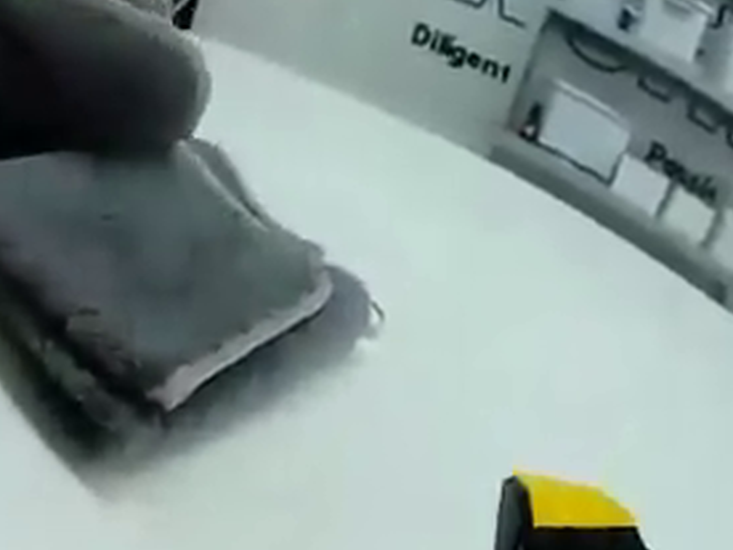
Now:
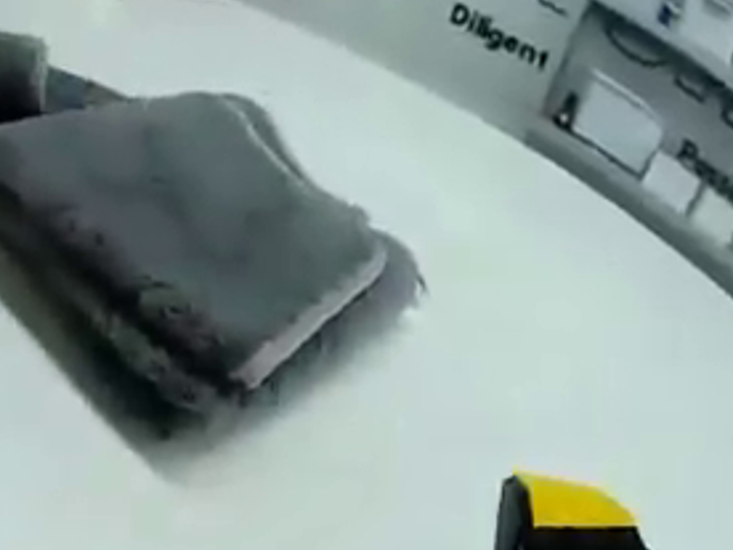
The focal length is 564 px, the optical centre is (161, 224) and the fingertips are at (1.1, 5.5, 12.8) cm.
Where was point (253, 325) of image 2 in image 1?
[171, 350]
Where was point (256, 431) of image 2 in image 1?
[184, 453]
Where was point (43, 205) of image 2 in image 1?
out of view
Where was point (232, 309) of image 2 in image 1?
[156, 335]
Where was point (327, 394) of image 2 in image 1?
[265, 421]
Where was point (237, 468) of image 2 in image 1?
[168, 487]
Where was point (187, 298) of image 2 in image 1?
[109, 324]
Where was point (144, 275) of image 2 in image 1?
[73, 303]
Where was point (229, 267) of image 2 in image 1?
[169, 298]
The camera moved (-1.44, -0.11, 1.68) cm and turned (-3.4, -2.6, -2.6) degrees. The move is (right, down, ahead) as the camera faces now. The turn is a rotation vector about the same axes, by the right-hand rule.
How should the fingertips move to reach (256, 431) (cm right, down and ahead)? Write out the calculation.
Same point in image 1: (184, 453)
Lens distortion: too large to triangulate
Depth by eye ≈ 19.8 cm
Right of the camera ≈ 3.5 cm
Down from the camera ≈ 7.7 cm
Offset = (right, down, depth) - fingertips = (3.5, 7.7, 19.8) - (1.1, 5.5, 12.8) = (2.4, 2.2, 7.0) cm
Is that point where the fingertips would close? no
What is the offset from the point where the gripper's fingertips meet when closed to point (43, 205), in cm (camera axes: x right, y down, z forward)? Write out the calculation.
Same point in image 1: out of view, so can't triangulate
Depth by eye ≈ 21.1 cm
Right of the camera = (x - centre x) * depth / focal length = (43 - 161) * 21.1 / 564 = -4.4 cm
Down from the camera = (y - centre y) * depth / focal length = (205 - 224) * 21.1 / 564 = -0.7 cm
Offset = (right, down, depth) - fingertips = (-4.4, -0.7, 21.1) - (1.1, 5.5, 12.8) = (-5.5, -6.2, 8.3) cm
Is that point where the fingertips would close? no
